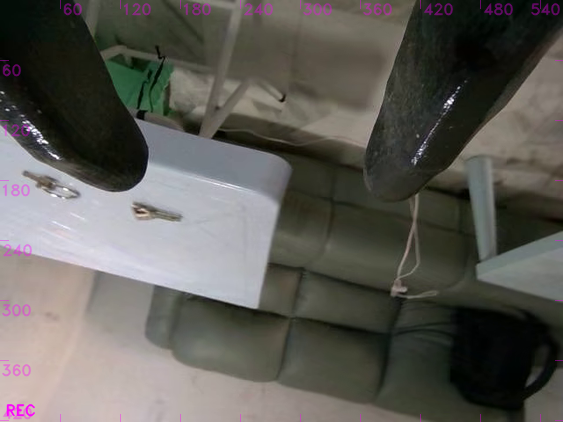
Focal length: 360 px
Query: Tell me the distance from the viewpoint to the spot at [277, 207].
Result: About 35.2 cm
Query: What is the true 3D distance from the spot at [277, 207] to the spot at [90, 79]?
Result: About 27.8 cm
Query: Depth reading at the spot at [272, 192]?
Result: About 33.1 cm
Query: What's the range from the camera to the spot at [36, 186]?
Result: About 43.2 cm
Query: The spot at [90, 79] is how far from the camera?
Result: About 7.8 cm
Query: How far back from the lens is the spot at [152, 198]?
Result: About 41.0 cm
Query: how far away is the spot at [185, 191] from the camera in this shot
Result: About 37.0 cm
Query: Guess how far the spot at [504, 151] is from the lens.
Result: About 114.1 cm
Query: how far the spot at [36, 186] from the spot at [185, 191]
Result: About 21.0 cm
